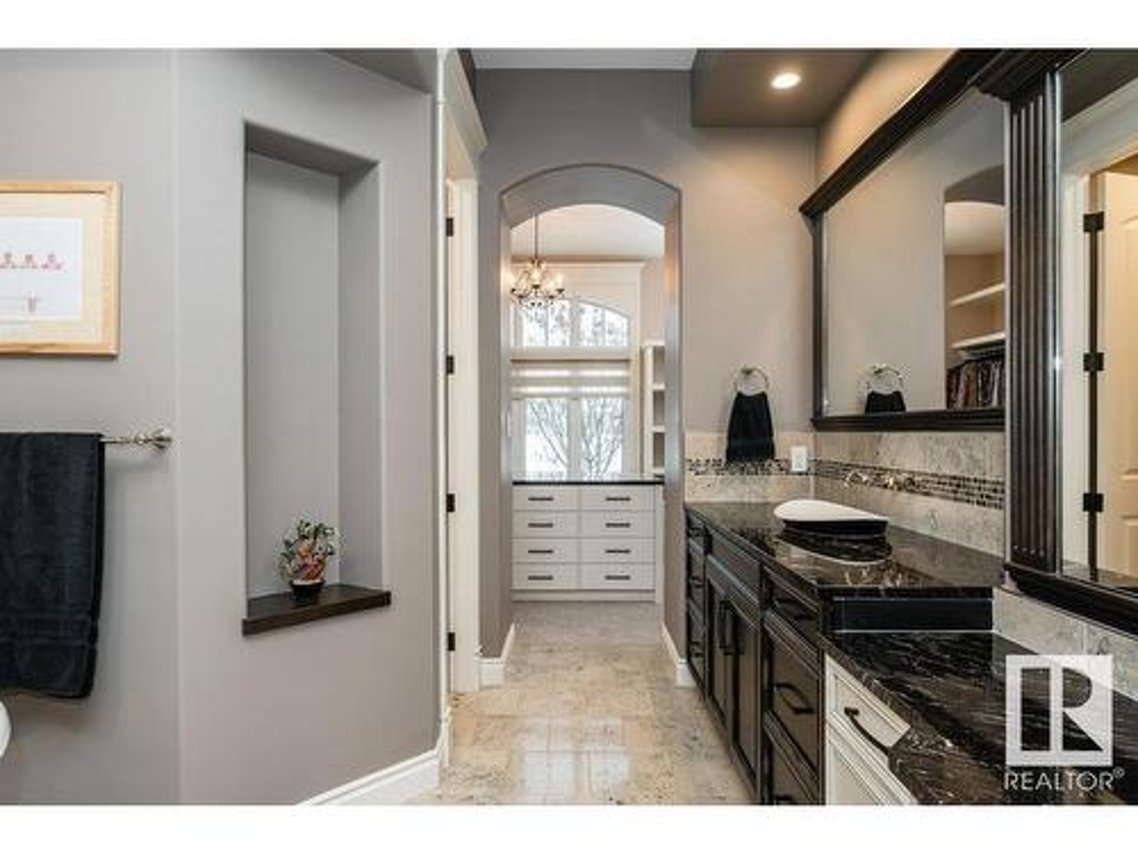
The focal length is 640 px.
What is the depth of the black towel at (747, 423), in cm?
308.6
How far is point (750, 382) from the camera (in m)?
3.176
